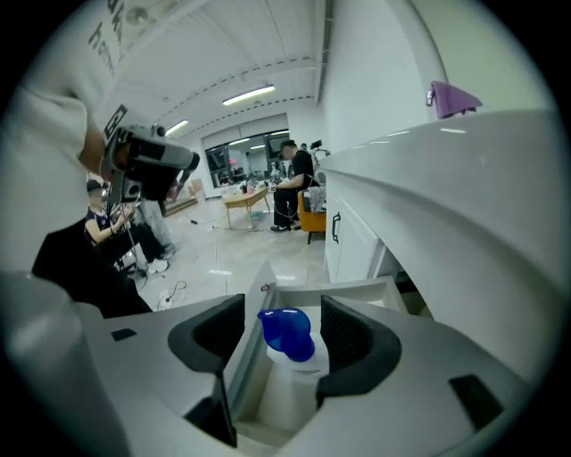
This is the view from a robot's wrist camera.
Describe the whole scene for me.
A gripper with two black fingers is in the foreground, reaching over an open drawer beside white cabinets, with a shiny blue object between the fingers. Someone on the left is close to the camera with a dark and silver device, and a purple object rests on the white surface to the right. Farther back in the bright room, two people are seated, and there's a wooden table near the windows.
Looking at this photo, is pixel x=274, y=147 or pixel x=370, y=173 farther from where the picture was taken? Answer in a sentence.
Comparing pixel x=274, y=147 with pixel x=370, y=173, the object at greater depth is pixel x=274, y=147.
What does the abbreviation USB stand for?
Universal Serial Bus
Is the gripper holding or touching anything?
A shiny blue object sits between its black fingers, though it's hard to tell whether they are gripping it.
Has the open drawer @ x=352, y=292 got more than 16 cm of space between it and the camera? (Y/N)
Y
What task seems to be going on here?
The gripper seems to be putting a small item into a drawer or taking it out.
